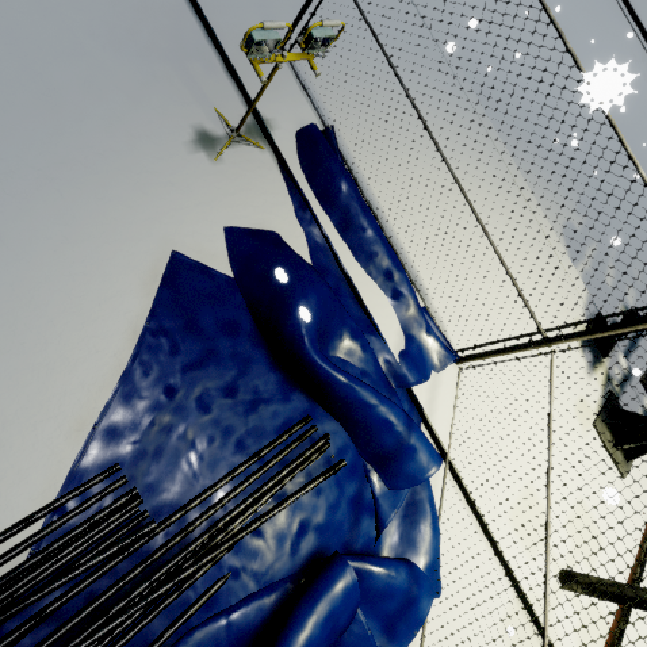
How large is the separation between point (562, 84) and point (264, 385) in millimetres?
12573

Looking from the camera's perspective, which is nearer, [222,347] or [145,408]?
[145,408]

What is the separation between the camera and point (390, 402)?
510 cm

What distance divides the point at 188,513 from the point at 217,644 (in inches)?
41.4

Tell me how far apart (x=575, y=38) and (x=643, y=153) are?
14.1 feet

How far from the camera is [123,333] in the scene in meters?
4.17

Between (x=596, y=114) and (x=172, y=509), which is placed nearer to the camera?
(x=172, y=509)

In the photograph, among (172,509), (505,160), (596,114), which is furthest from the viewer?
(596,114)

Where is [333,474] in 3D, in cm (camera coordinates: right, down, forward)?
(10, 161, 489)

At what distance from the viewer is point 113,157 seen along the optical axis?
4.47m

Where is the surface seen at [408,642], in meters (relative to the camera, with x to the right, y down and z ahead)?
(0.88, 3.33, 4.94)

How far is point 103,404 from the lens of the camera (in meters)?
3.95

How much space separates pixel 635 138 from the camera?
45.1 ft

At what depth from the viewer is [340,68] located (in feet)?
21.5

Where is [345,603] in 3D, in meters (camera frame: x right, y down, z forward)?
(0.20, 2.57, 4.29)

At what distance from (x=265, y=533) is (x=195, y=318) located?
2.21 m

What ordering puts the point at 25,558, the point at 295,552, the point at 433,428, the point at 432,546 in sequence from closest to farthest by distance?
the point at 25,558, the point at 295,552, the point at 432,546, the point at 433,428

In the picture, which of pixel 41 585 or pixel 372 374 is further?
pixel 372 374

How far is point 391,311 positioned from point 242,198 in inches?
97.0

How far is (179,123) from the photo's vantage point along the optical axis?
4.99 m

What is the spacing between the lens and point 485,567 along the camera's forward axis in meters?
5.92

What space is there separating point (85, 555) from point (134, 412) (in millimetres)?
1146

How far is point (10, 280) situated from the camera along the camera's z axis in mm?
3742
